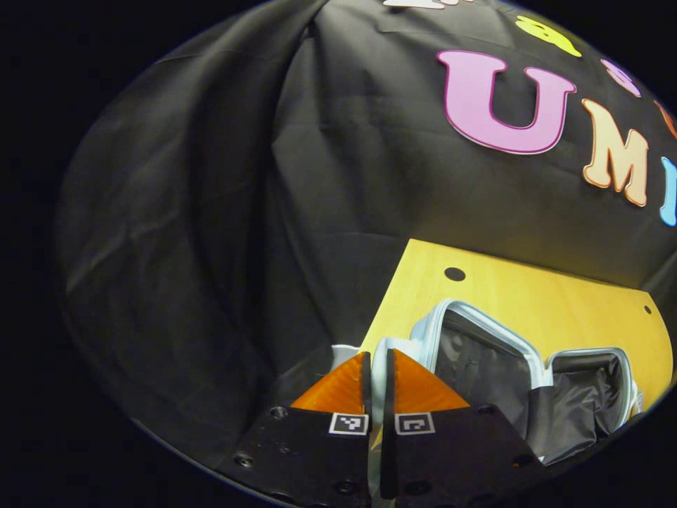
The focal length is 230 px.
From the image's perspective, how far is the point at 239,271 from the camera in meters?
0.509

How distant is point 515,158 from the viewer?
338 millimetres

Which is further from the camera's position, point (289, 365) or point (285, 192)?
point (289, 365)

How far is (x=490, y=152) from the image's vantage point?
362mm

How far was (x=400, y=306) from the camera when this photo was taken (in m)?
0.395

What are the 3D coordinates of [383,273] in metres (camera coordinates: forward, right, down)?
(0.693, 0.141, 0.069)

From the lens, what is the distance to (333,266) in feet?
2.318

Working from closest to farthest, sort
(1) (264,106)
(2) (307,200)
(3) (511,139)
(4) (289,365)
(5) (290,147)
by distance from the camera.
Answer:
(3) (511,139)
(1) (264,106)
(5) (290,147)
(2) (307,200)
(4) (289,365)

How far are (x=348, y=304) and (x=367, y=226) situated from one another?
333 mm

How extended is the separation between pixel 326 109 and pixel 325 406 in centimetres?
61.7

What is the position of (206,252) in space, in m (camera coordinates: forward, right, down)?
(0.415, -0.277, -0.004)

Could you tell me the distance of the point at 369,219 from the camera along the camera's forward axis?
0.613m

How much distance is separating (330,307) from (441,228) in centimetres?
49.2

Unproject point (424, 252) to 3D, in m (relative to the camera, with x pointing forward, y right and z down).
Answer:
(0.545, 0.219, -0.004)

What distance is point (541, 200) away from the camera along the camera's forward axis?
357mm

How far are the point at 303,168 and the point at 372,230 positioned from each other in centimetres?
27.2

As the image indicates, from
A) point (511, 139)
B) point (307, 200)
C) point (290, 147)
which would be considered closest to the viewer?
point (511, 139)

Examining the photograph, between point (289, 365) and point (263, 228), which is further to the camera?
point (289, 365)

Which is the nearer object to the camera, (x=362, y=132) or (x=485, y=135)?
(x=485, y=135)

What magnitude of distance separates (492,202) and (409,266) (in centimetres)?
27.3

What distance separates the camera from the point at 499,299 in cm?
37.8

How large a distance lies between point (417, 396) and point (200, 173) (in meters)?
0.474

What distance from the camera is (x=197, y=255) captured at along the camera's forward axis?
390 millimetres
